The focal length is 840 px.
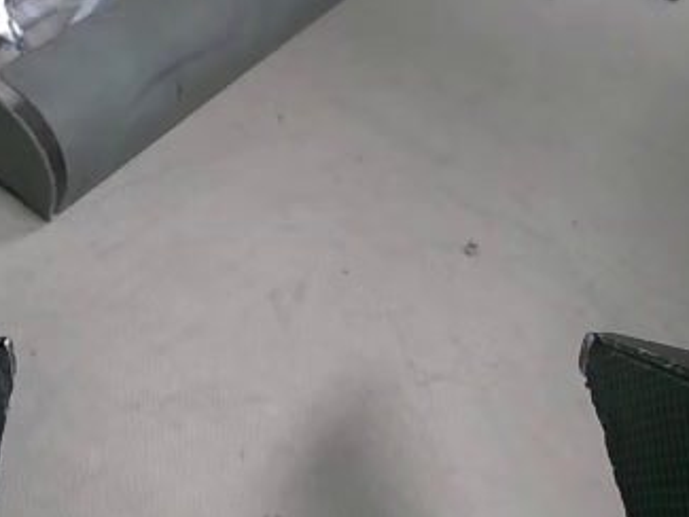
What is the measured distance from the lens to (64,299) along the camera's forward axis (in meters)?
0.148

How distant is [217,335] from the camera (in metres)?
0.150

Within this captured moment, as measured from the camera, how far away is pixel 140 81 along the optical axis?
16.5 centimetres

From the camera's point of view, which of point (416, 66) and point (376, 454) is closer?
point (376, 454)

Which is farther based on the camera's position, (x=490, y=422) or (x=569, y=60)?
(x=569, y=60)

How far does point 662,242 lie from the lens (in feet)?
0.634

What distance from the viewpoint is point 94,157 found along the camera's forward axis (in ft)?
0.528

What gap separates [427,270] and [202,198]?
48 millimetres

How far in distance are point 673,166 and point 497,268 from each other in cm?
6.3

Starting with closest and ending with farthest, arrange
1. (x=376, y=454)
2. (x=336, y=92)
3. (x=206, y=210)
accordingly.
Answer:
(x=376, y=454), (x=206, y=210), (x=336, y=92)

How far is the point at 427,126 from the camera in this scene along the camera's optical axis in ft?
0.669

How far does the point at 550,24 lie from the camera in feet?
0.805

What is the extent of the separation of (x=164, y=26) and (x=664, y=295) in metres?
0.116

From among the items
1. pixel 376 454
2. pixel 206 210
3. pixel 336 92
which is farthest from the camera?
pixel 336 92

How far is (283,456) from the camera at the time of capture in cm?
13.7

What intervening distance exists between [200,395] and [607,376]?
0.068 m

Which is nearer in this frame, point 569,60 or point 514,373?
point 514,373

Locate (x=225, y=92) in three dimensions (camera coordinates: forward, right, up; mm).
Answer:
(198, -28, 39)

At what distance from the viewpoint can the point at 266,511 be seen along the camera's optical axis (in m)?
0.130

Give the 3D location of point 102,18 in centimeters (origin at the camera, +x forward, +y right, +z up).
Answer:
(16.1, -4.7, 4.7)

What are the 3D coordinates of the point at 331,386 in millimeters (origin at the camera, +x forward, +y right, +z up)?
(149, -3, -23)

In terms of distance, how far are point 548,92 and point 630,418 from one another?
5.59 inches

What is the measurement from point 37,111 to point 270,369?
2.48 inches
